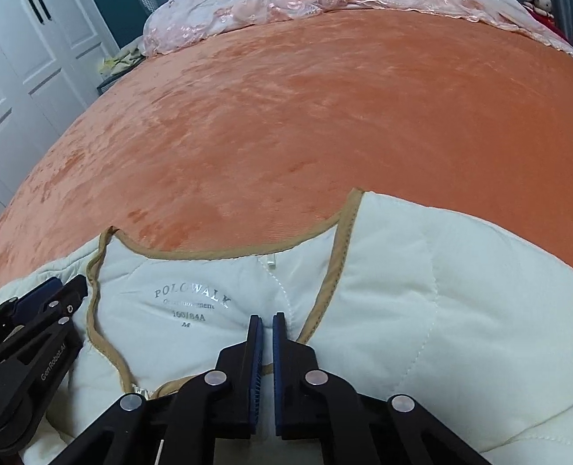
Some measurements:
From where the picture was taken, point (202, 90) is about 32.7 centimeters away.
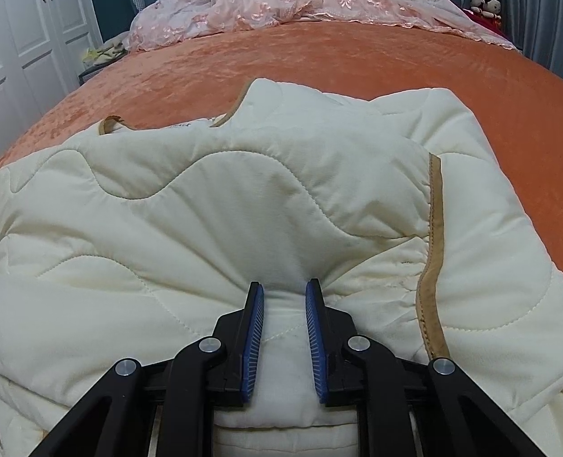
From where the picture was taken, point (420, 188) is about 11.0 centimeters away.
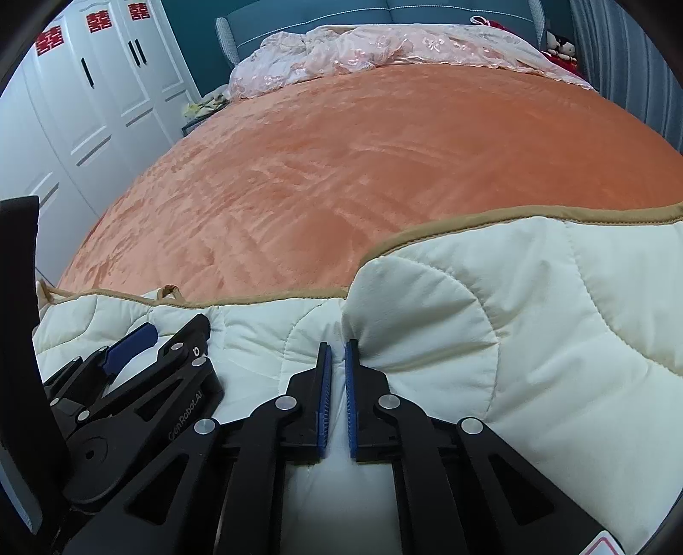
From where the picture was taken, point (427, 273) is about 8.8 centimeters away.
